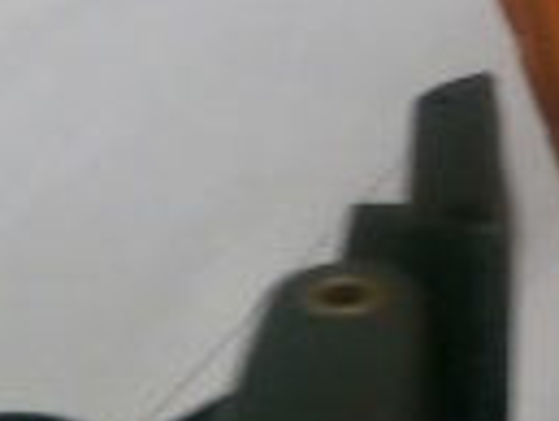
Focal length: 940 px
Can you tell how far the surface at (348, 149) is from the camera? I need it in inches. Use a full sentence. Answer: In camera coordinates, the surface at (348, 149) has a depth of 10.6 in.
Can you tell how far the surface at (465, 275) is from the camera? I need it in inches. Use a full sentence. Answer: In camera coordinates, the surface at (465, 275) has a depth of 3.4 in.
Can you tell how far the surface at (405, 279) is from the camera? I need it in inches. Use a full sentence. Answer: In camera coordinates, the surface at (405, 279) has a depth of 3.3 in.
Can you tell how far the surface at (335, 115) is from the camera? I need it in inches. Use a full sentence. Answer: In camera coordinates, the surface at (335, 115) has a depth of 10.8 in.
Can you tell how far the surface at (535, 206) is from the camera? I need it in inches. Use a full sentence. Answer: In camera coordinates, the surface at (535, 206) has a depth of 10.4 in.
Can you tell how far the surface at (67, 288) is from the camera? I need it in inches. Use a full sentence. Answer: In camera coordinates, the surface at (67, 288) has a depth of 9.3 in.
